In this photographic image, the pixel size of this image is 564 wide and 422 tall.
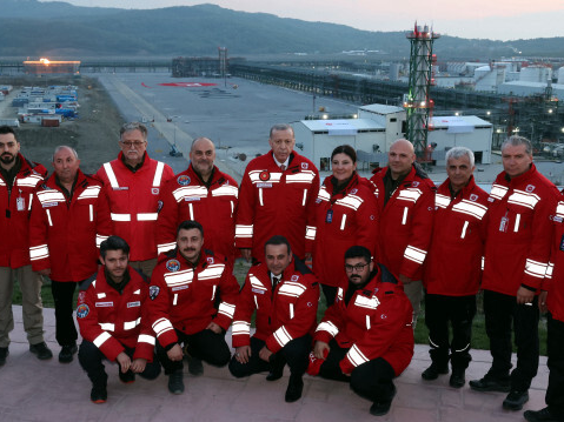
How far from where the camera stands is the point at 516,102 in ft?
178

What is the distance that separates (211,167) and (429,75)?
4096 cm

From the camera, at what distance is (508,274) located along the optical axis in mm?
4919

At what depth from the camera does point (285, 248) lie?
5.22 metres

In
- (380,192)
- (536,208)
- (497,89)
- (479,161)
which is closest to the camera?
(536,208)

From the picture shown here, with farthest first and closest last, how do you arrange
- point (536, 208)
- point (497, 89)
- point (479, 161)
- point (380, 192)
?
point (497, 89)
point (479, 161)
point (380, 192)
point (536, 208)

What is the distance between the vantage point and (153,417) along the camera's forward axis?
4.80 metres

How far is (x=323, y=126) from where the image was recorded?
139 ft

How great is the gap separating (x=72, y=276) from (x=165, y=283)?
1.10 m

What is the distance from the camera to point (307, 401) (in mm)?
5063

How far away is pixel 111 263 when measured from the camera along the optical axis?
5.12 metres

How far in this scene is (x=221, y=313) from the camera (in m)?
5.59

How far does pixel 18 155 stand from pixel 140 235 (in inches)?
62.1

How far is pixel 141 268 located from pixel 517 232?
3.90 metres

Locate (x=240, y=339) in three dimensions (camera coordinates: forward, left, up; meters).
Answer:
(5.39, 0.41, -1.26)

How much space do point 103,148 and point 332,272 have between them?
156 feet

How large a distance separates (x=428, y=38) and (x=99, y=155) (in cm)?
2848

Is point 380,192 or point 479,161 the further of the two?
point 479,161

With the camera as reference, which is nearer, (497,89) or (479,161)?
(479,161)

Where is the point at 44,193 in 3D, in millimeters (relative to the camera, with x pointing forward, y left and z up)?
(5611, 2461, 183)

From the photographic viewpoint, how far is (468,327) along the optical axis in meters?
5.33

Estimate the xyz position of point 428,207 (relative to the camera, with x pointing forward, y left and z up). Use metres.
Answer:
(5.38, -1.42, 0.03)

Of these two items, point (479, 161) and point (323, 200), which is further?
point (479, 161)
